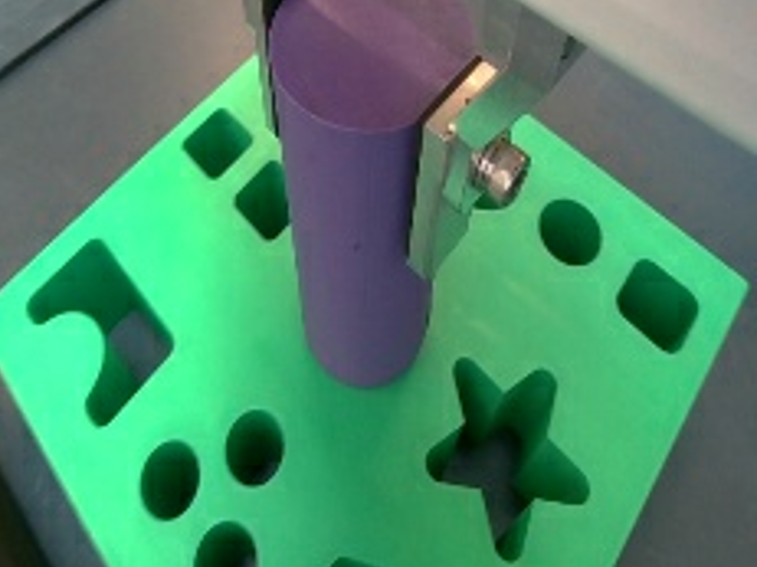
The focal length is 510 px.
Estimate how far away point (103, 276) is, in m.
0.245
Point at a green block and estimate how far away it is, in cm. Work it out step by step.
Pixel: (575, 329)
Edges: (44, 255), (624, 538)
Apparent span = √((624 - 44)² + (538 - 255)²) = 645 px
Actual span ≈ 24.5 cm
Distance from the camera = focal length × actual span / apparent span = 510 × 24.5 / 645 = 19.4 cm
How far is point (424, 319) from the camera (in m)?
0.185
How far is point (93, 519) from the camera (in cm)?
18.0
